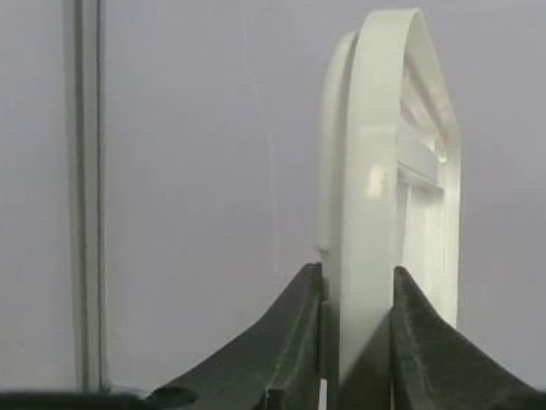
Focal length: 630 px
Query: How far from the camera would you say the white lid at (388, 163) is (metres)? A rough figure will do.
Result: The camera is 0.11 m from the white lid at (388, 163).
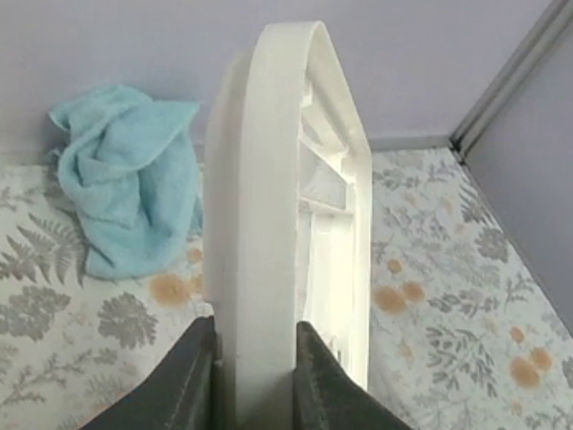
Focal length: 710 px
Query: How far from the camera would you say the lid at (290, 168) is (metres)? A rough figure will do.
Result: The camera is 0.12 m from the lid at (290, 168).
